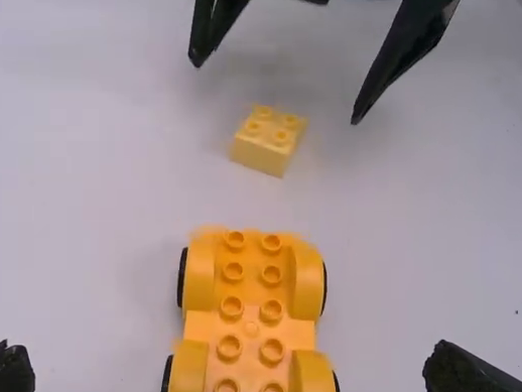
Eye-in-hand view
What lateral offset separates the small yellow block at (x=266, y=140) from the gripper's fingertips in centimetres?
right by 2.5
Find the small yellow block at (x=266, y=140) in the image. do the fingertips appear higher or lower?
lower
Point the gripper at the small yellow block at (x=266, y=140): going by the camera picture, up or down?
up
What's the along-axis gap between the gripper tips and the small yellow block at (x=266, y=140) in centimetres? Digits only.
15.0
